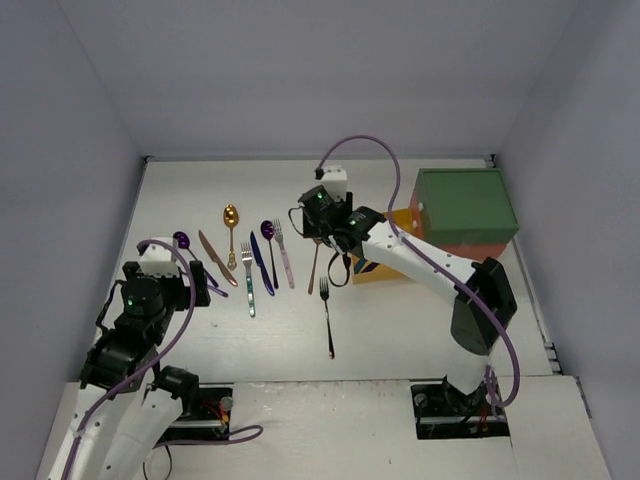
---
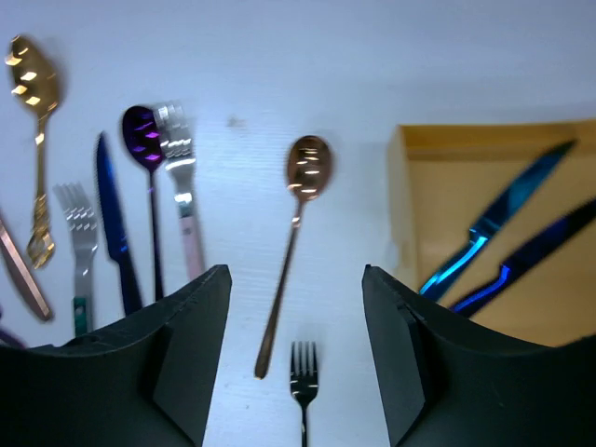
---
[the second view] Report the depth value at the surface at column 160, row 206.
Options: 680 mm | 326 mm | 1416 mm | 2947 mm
326 mm
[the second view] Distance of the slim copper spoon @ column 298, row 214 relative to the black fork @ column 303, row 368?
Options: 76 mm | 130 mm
130 mm
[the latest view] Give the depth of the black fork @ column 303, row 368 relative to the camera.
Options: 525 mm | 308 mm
308 mm
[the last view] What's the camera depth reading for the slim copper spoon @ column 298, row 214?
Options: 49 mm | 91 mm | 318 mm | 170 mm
318 mm
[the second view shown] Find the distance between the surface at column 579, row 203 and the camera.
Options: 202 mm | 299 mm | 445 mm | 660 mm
299 mm
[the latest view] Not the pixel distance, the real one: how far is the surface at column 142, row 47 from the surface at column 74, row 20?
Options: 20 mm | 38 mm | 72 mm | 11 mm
72 mm
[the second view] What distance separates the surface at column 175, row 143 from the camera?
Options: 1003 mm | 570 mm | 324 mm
324 mm
